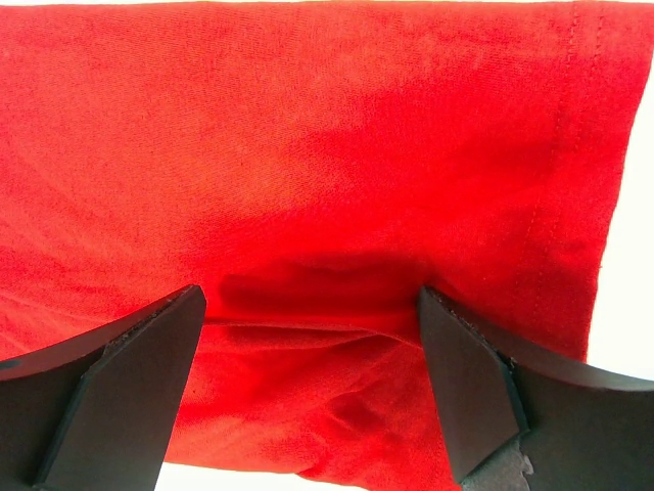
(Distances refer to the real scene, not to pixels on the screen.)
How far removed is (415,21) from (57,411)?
131 millimetres

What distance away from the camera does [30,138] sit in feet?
0.543

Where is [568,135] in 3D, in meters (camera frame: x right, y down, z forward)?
(0.073, -0.035, 0.120)

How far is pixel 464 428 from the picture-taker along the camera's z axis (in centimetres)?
10.3

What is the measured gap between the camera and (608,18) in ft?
0.351

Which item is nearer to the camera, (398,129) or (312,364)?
(398,129)

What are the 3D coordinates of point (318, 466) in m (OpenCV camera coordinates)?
(-0.004, 0.101, 0.186)

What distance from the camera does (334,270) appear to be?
0.507 feet

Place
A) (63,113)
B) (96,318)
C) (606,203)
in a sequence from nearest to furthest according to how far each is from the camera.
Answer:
1. (606,203)
2. (63,113)
3. (96,318)

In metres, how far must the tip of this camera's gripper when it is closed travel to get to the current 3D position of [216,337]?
0.052

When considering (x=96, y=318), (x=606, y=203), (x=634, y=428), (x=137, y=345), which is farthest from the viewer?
(x=96, y=318)

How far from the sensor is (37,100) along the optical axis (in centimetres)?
15.8

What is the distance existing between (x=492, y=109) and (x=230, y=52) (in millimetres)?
87

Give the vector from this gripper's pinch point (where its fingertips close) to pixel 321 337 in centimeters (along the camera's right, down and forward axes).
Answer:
(0.4, 1.8, 1.4)

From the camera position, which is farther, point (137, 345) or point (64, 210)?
point (64, 210)

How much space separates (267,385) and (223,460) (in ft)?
0.182

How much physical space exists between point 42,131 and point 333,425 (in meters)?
0.175

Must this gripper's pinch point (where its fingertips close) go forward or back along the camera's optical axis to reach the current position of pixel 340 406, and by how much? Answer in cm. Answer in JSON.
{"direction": "forward", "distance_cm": 2.6}

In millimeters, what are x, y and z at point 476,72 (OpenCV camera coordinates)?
(45, -54, 119)

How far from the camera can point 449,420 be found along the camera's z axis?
116 millimetres

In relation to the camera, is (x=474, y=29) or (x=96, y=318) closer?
(x=474, y=29)

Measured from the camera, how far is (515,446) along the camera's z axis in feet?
0.248

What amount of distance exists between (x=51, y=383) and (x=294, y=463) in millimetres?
146

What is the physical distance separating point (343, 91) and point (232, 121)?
0.136ft

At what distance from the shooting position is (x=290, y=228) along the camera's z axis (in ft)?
0.500

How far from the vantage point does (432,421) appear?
0.167m

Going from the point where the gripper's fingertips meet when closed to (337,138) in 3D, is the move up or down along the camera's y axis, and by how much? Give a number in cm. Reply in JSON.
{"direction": "up", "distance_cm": 5.5}
